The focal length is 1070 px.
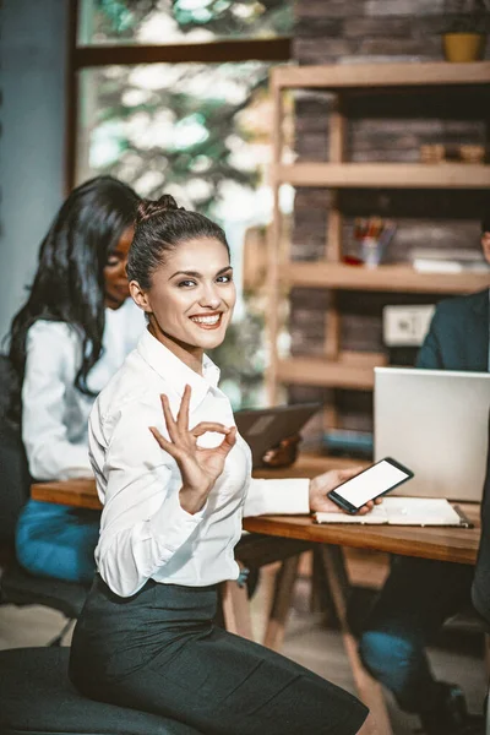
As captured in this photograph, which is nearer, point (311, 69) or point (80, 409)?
point (80, 409)

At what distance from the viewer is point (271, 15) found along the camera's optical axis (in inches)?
193

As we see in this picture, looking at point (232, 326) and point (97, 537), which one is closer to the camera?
point (97, 537)

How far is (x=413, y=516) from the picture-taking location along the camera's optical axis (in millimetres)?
2352

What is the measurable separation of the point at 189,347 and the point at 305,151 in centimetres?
294

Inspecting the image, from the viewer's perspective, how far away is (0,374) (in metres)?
2.95

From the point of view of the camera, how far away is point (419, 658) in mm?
2604

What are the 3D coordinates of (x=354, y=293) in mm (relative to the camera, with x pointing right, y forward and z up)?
(485, 4727, 328)

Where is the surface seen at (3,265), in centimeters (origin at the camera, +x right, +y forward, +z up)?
(-120, 530, 51)

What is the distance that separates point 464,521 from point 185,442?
0.89 m

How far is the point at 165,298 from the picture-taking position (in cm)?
187

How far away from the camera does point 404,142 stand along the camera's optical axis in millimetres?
4602

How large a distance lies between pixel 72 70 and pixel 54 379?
9.53 feet

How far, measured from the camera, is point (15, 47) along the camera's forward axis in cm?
531

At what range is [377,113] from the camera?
4609 mm

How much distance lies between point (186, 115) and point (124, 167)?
1.35 ft

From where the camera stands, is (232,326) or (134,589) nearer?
(134,589)

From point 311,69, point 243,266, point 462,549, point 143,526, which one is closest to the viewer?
point 143,526

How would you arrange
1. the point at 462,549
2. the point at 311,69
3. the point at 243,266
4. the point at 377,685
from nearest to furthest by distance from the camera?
1. the point at 462,549
2. the point at 377,685
3. the point at 311,69
4. the point at 243,266

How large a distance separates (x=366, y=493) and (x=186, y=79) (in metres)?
3.32

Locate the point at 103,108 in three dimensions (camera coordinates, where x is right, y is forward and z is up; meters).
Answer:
(-0.71, 5.38, 1.30)

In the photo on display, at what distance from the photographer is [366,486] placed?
7.75 feet

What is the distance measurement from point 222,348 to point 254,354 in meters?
0.16
